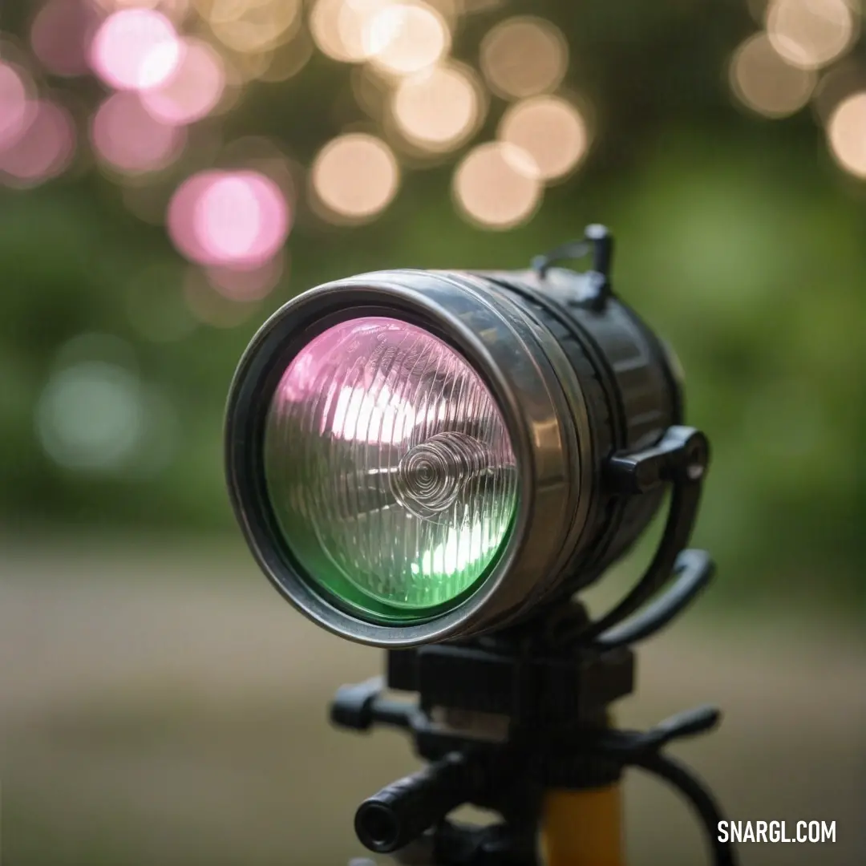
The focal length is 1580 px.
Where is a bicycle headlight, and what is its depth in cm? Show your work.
Position in the image: (441, 447)
Edge pixels: (236, 509), (673, 374)
Size in pixels = sqrt((673 - 236)**2 + (509 - 374)**2) = 457 px
Real size ~ 9.8 cm
Distance from the camera = focal length * real size / size in pixels = 1580 * 9.8 / 457 = 33.9 cm
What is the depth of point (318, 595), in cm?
34.1
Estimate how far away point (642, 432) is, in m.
0.36
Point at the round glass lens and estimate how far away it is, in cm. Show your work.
Position in the image: (389, 467)
Edge pixels: (350, 320), (428, 610)
Size in pixels = sqrt((428 - 350)**2 + (610 - 320)**2) = 300 px
Real size ~ 6.5 cm
Distance from the camera = focal length * real size / size in pixels = 1580 * 6.5 / 300 = 34.2 cm
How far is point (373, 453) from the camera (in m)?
0.34
